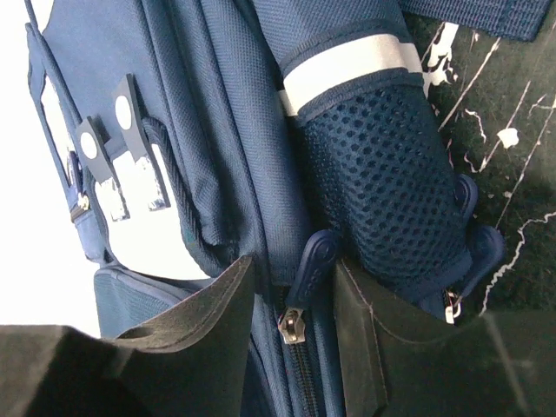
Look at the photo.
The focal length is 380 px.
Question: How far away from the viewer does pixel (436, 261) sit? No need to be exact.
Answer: 0.12 meters

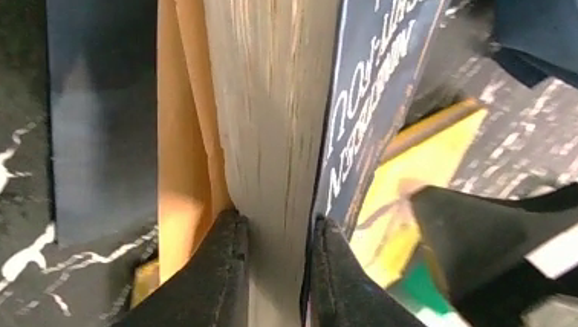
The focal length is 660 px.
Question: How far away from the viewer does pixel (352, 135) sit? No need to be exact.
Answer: 0.14 meters

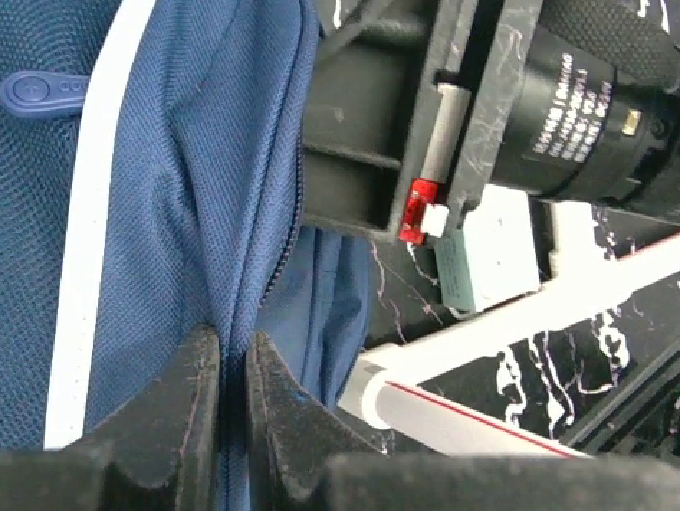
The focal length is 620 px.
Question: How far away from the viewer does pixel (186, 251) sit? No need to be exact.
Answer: 0.15 meters

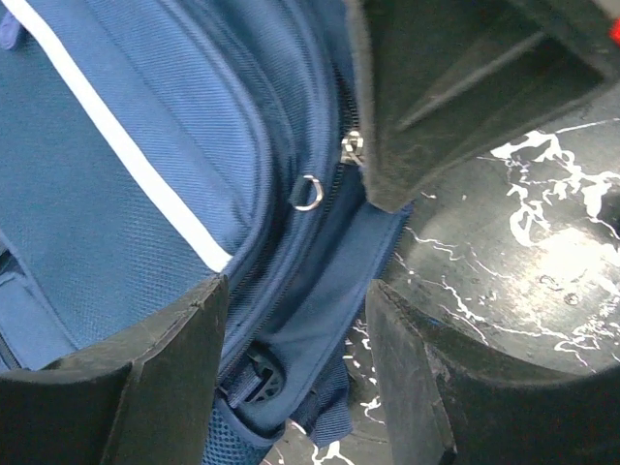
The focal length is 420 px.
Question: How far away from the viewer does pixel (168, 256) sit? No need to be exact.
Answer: 0.16 meters

